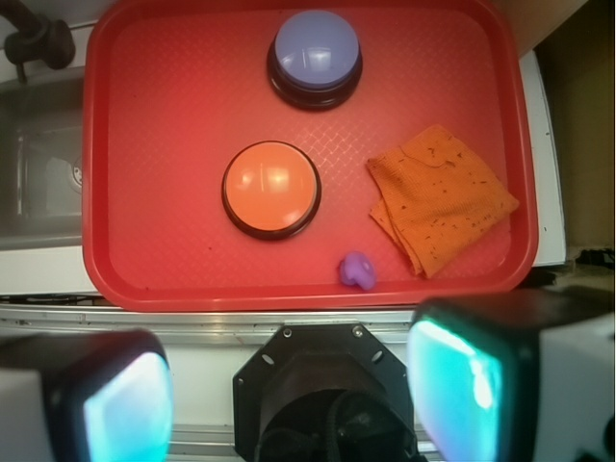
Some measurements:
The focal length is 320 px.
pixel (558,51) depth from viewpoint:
283 mm
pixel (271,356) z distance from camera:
271 mm
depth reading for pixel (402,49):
292 mm
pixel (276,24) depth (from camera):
295 mm
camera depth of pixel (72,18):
291 mm
